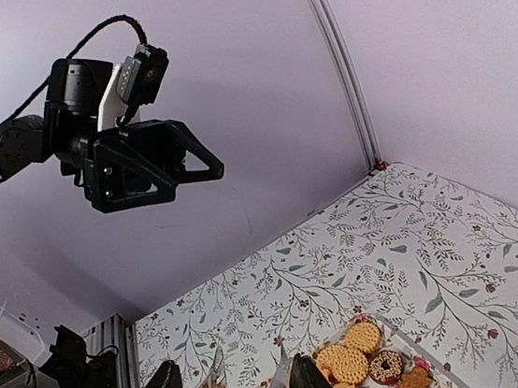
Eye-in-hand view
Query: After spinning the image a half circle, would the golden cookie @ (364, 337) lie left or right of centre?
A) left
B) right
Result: A) left
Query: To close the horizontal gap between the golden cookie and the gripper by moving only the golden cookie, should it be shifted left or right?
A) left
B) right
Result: A) left
